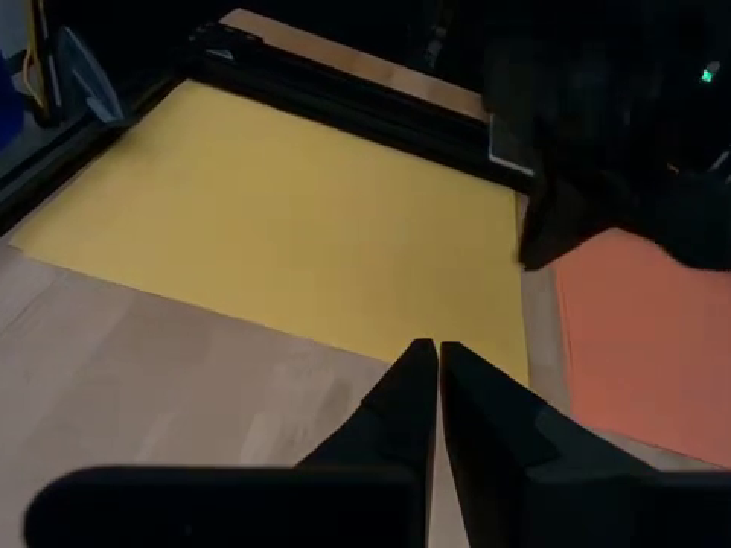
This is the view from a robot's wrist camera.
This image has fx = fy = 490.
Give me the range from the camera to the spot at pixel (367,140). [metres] 0.450 meters
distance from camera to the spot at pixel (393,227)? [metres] 0.378 meters
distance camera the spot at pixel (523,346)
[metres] 0.328 meters
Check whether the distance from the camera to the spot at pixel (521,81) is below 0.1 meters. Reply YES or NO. NO
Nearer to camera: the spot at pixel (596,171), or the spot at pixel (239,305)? The spot at pixel (596,171)
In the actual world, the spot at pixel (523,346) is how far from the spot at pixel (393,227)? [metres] 0.130 meters
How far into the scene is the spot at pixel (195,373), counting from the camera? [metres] 0.259 meters
